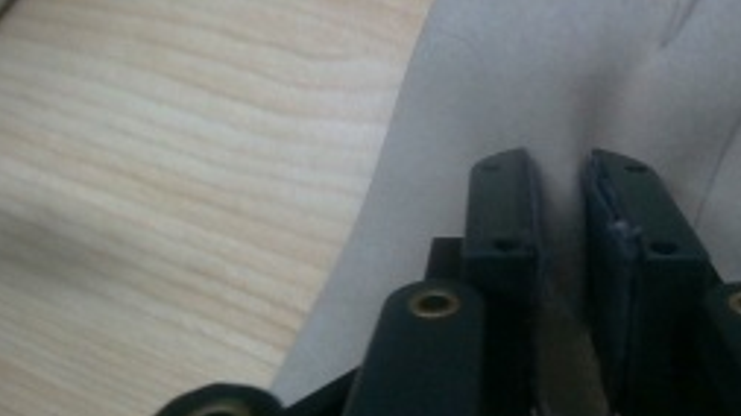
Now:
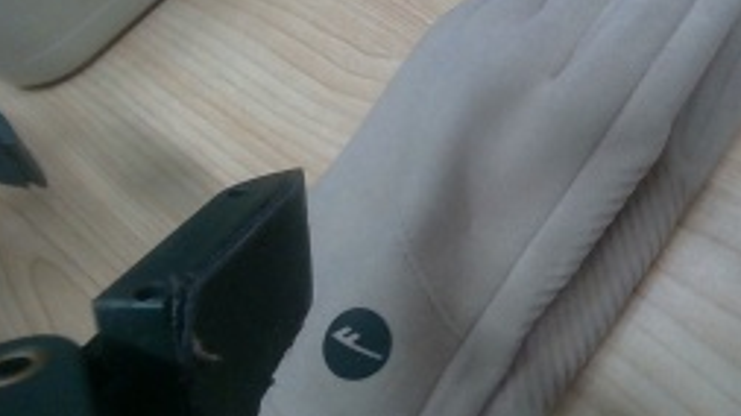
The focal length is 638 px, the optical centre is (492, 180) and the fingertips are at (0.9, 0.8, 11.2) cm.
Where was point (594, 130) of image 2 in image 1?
[738, 104]
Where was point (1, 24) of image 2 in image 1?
out of view
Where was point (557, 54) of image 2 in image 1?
[662, 8]
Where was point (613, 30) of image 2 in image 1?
out of view
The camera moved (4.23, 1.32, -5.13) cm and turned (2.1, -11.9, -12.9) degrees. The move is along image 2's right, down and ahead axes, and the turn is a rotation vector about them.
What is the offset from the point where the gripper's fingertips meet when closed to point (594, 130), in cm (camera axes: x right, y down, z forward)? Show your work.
Match in image 1: (738, 104)
Lens distortion: small
Without the rotation = (738, 104) rotated by (-2.1, 11.9, 12.9) degrees = (914, 199)
Parallax in x = 914 - 594 = 320 px
Pixels from centre = 914 - 492 = 422 px
Depth = (focal length * move right - pixels from centre * move ahead) / parallax = (638 * 4.23 - 422 * (-5.13)) / 320 = (2698.74 - (-2164.86)) / 320 = 4863.6 / 320 = 15.2 cm
Right of the camera = (x - centre x) * depth / focal length = (594 - 492) * 15.2 / 638 = 2.4 cm
Down from the camera = (y - centre y) * depth / focal length = (130 - 180) * 15.2 / 638 = -1.2 cm
From the fingertips = (right, down, depth) - fingertips = (2.4, -1.2, 15.2) - (0.9, 0.8, 11.2) = (1.5, -2.0, 4.0) cm
Between the fingers? no
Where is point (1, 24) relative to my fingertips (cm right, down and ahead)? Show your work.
Match in image 1: out of view, so can't triangulate
Depth by eye ≈ 23.4 cm
Right of the camera ≈ -18.2 cm
Down from the camera ≈ -5.8 cm
From the fingertips = (right, down, depth) - fingertips = (-18.2, -5.8, 23.4) - (0.9, 0.8, 11.2) = (-19.1, -6.6, 12.2) cm
Between the fingers? no
